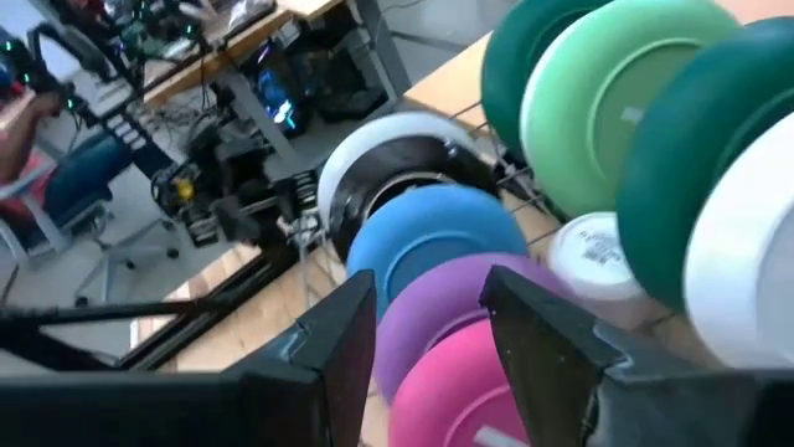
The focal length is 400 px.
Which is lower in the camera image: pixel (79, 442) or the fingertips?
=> Pixel (79, 442).
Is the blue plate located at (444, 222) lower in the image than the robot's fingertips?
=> No.
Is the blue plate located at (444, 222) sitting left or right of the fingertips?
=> Right.
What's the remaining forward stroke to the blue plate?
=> 26.2 cm.
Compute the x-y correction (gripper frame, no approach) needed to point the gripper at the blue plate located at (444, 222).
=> Right 3.5 cm / down 7.7 cm.
